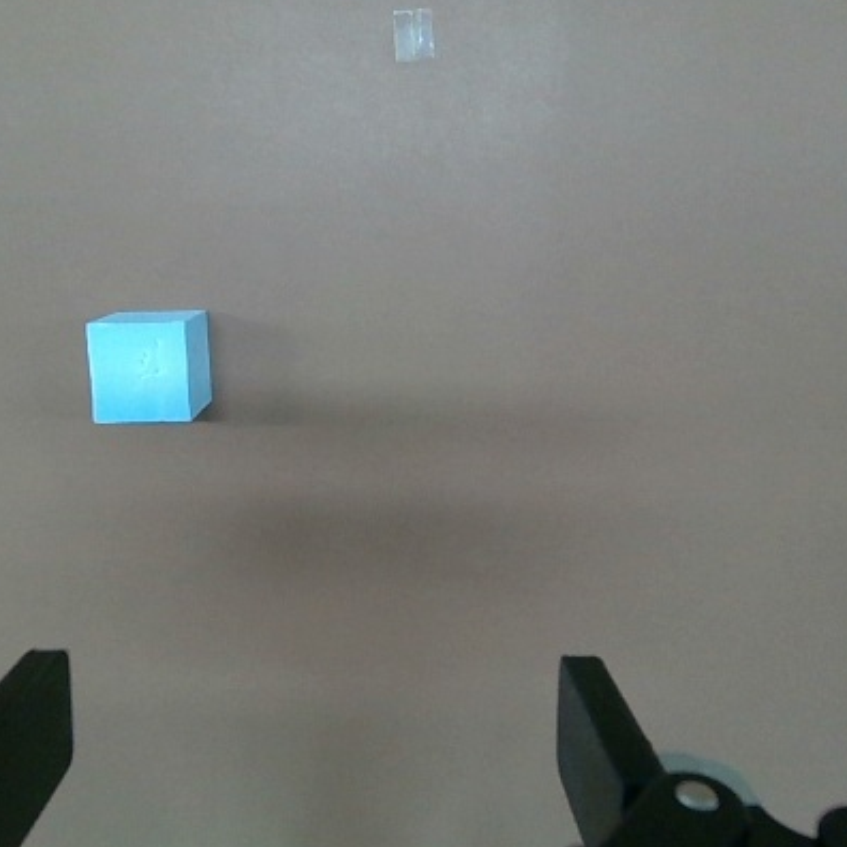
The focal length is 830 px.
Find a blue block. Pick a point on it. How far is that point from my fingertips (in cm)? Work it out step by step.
Where the fingertips would meet: at (318, 671), depth ≈ 16.4 cm
Blue block: at (146, 358), depth ≈ 49.0 cm
Forward = object depth − fingertip depth = 49.0 − 16.4 = 32.6 cm
Right of the fingertips ≈ -12.2 cm
Down from the fingertips ≈ -6.2 cm
Total distance = √(forward² + right² + down²) = √(32.6² + (-12.2)² + (-6.2)²) = 35.4 cm
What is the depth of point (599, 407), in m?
0.535
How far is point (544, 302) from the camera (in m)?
0.523
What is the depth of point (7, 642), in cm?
57.9
